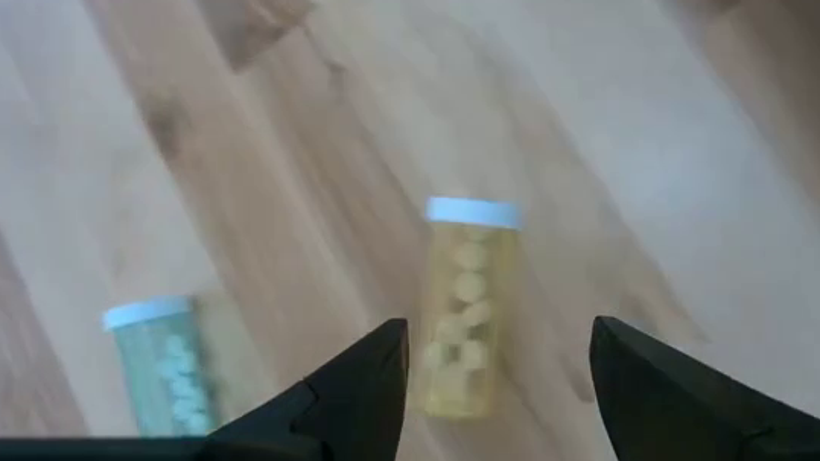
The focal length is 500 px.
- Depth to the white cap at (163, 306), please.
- 172mm
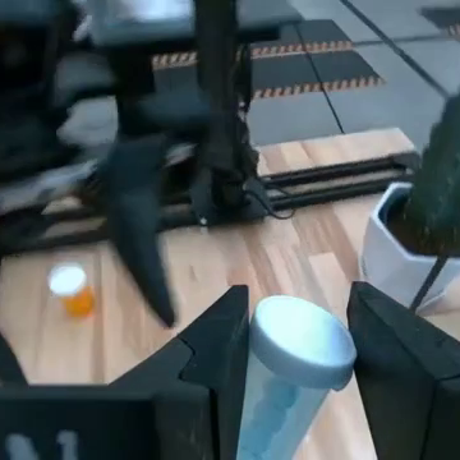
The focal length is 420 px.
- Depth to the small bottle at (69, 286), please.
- 524mm
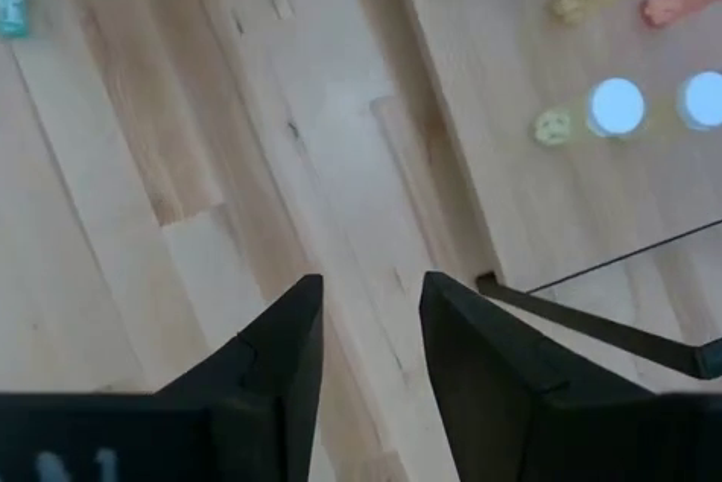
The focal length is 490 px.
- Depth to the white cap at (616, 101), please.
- 230mm
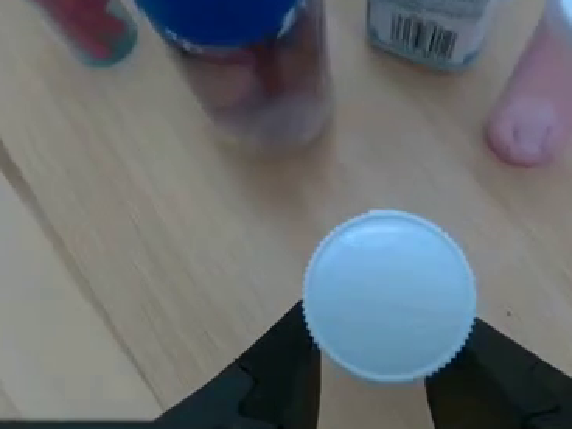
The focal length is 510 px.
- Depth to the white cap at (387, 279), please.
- 77mm
